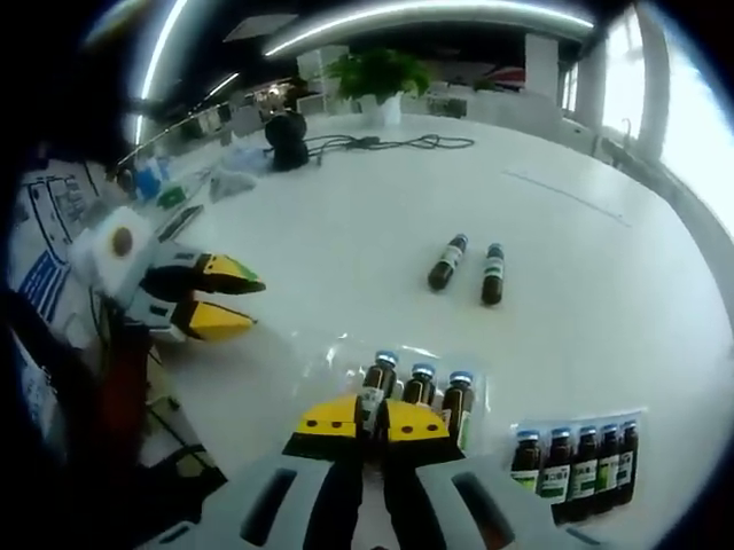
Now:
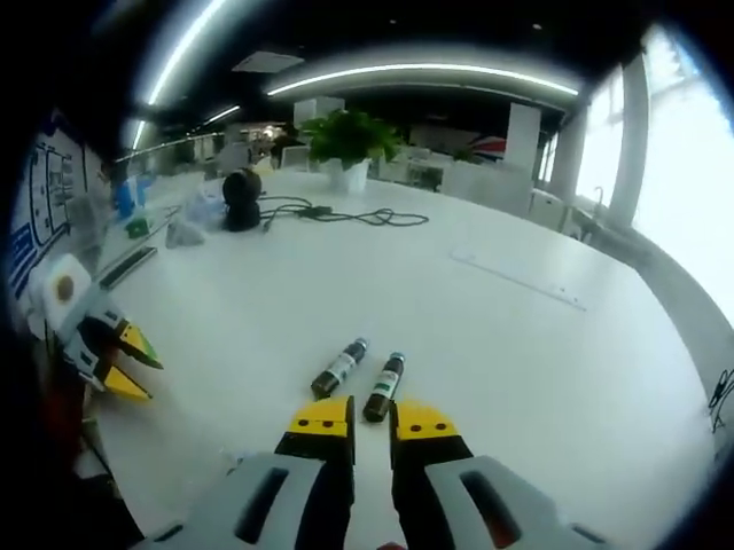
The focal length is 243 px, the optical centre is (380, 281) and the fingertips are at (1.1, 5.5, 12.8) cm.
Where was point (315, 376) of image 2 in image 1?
[430, 268]
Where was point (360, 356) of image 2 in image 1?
[463, 249]
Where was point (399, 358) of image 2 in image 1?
[498, 247]
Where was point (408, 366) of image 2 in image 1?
[504, 256]
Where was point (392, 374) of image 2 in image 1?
[498, 259]
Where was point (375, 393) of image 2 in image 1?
[489, 275]
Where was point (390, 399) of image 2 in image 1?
[502, 280]
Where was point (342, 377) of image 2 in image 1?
[455, 266]
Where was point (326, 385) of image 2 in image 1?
[444, 273]
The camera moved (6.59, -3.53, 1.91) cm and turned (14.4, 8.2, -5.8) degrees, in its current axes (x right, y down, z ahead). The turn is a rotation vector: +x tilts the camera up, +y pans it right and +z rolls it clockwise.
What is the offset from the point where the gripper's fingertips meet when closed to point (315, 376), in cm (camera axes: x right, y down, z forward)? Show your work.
In image 1: (430, 268)
Lens distortion: small
With the camera's turn undone = (430, 268) rotated by (-14.4, -8.2, 5.8) degrees = (393, 333)
Disparity in x = 393 − 315 = 78 px
Pixels from centre = 393 − 380 = 13 px
Depth = (focal length × move right − pixels from centre × move ahead) / disparity = (243 × 6.59 − 13 × 1.91) / 78 = (1601.37 − 24.83) / 78 = 1576.54 / 78 = 20.2 cm
Right of the camera ≈ -5.8 cm
Down from the camera ≈ 8.6 cm
From the fingertips = (right, down, depth) − fingertips = (-5.8, 8.6, 20.2) − (1.1, 5.5, 12.8) = (-6.9, 3.1, 7.4) cm
If I closed now, would that point be between the fingertips? no
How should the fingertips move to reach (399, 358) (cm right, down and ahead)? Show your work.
In image 1: (498, 247)
Lens distortion: too large to triangulate
Depth by eye ≈ 21.1 cm
Right of the camera ≈ 1.8 cm
Down from the camera ≈ 6.9 cm
From the fingertips = (right, down, depth) − fingertips = (1.8, 6.9, 21.1) − (1.1, 5.5, 12.8) = (0.7, 1.4, 8.3) cm
If I closed now, would that point be between the fingertips? no
